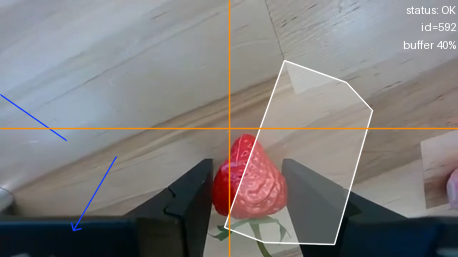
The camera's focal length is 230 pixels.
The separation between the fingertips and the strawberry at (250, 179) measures 1.9 cm.
